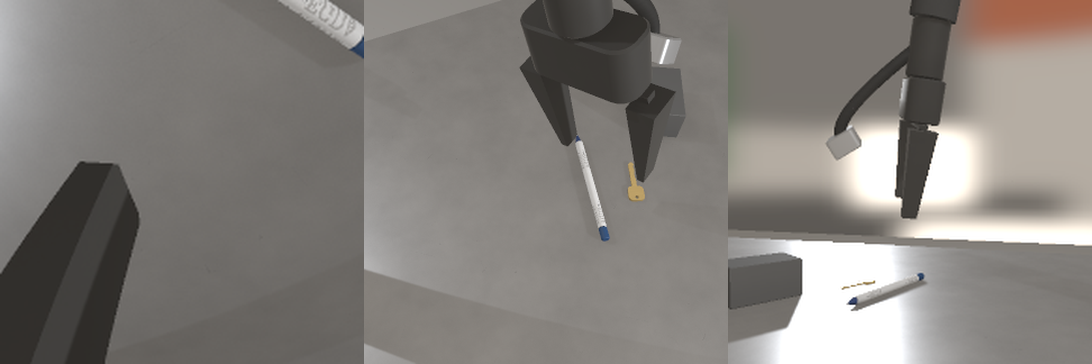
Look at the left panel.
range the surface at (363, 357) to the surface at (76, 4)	27 cm
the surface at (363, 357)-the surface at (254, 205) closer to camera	The surface at (254, 205)
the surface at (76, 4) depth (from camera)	17 cm
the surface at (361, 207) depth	22 cm
